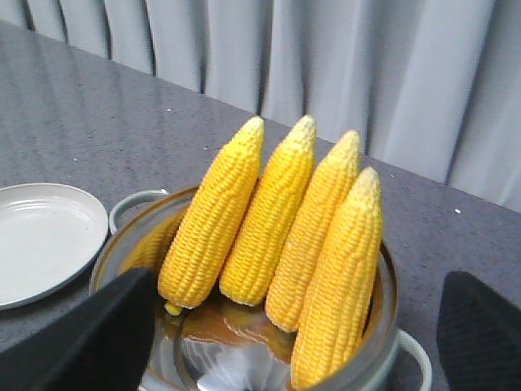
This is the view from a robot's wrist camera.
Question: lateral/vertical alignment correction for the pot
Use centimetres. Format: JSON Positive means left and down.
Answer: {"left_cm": 7.0, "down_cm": 21.8}

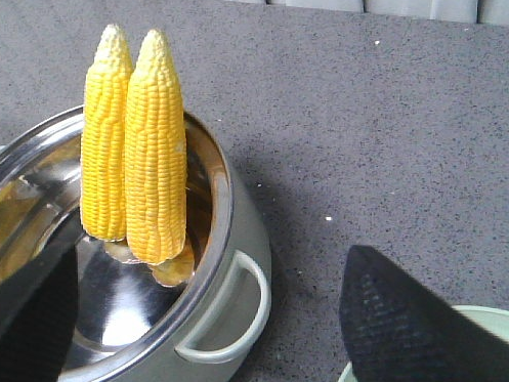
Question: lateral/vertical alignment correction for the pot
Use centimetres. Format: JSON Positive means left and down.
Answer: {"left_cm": 3.1, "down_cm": 13.8}

